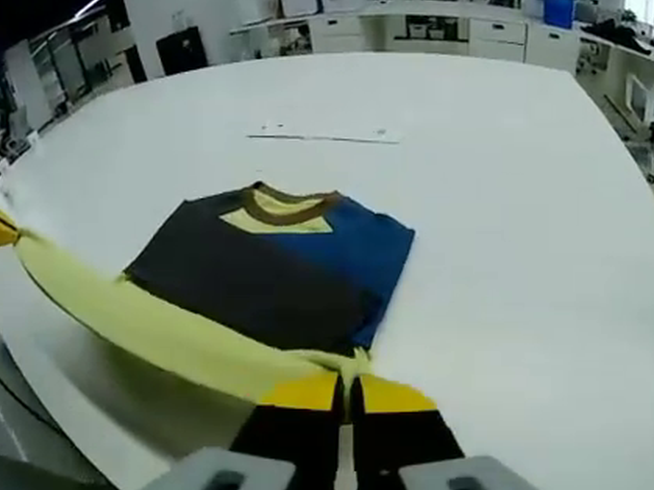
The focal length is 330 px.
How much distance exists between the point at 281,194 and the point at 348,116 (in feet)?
0.850

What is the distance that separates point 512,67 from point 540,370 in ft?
2.916

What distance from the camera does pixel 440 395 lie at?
229 mm

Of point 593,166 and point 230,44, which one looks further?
point 230,44

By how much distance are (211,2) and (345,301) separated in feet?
9.783

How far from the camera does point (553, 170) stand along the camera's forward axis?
400 millimetres

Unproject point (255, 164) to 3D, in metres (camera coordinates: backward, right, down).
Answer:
(-0.515, -0.118, -0.129)

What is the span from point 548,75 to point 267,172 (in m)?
0.839

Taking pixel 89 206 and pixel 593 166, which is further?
pixel 89 206

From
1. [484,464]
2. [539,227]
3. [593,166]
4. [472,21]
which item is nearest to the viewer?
[484,464]

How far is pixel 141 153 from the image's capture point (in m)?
0.649

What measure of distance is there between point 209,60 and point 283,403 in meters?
2.986

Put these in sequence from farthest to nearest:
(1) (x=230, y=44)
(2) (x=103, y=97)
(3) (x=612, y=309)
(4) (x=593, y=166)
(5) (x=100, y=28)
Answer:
(5) (x=100, y=28), (1) (x=230, y=44), (2) (x=103, y=97), (4) (x=593, y=166), (3) (x=612, y=309)

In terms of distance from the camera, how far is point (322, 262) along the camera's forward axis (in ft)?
1.122

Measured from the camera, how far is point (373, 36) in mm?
2173

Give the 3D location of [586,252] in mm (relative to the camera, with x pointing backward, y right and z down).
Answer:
(-291, 295, 14)

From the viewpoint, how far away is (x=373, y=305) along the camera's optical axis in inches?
11.74

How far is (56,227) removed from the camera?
499mm

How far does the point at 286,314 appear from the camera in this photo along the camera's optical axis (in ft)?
1.002

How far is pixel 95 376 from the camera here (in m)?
0.271

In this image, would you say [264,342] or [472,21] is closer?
[264,342]

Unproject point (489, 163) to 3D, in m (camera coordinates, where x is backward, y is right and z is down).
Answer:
(-0.432, 0.239, -0.118)

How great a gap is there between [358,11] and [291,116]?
1834mm
